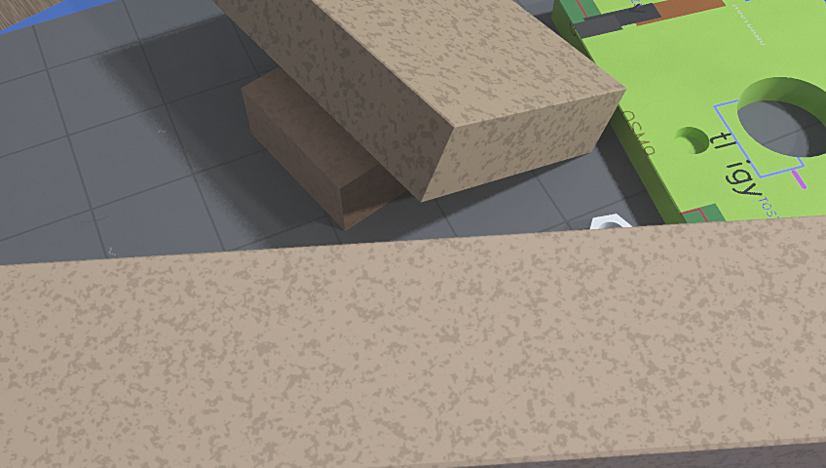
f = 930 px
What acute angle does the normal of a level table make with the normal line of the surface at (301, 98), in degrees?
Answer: 0°
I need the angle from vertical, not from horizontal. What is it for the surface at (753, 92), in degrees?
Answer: 0°
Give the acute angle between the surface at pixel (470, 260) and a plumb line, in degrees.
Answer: 90°
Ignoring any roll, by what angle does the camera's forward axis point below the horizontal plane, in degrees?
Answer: 56°
